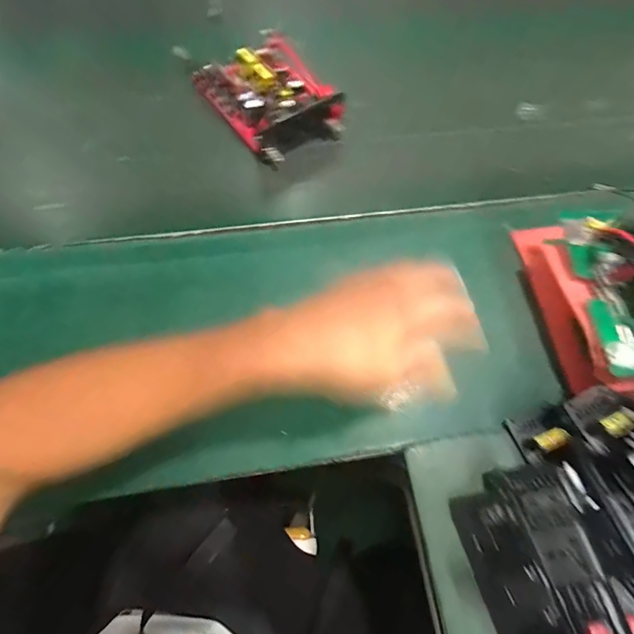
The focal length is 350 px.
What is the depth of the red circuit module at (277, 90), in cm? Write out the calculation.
Edge pixels: (192, 73), (340, 137)
Real span ≈ 23.2 cm
Span in pixels = √((340 - 192)² + (137 - 73)²) = 161 px
Depth = focal length · real span / span in pixels = 350 · 23.2 / 161 = 50.4 cm
